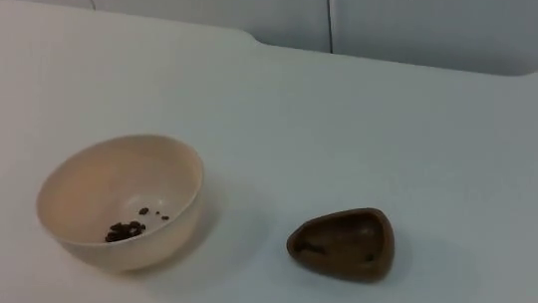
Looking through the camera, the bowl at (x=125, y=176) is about 60.1cm away.
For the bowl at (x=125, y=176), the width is 14.3cm.
